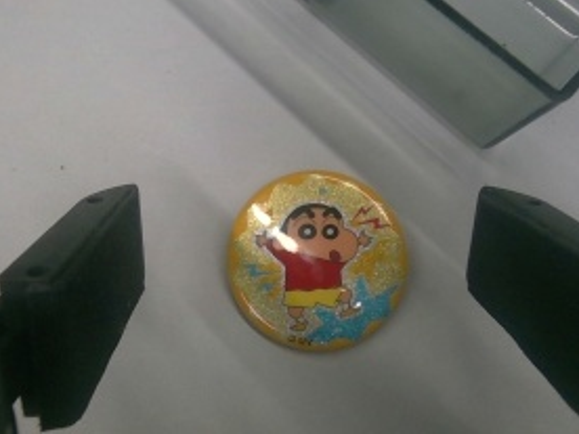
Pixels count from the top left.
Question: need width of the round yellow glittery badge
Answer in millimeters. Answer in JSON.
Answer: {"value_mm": 42}

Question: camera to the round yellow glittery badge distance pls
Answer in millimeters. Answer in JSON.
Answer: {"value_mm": 109}

